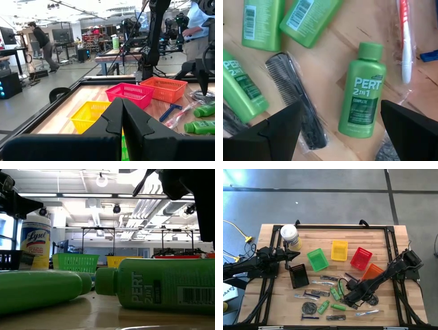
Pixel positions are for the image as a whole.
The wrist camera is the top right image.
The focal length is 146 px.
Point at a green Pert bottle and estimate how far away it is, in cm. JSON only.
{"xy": [360, 91], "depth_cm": 14.1}
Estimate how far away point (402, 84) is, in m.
0.157
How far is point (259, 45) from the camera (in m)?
0.144
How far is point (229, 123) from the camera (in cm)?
18.7
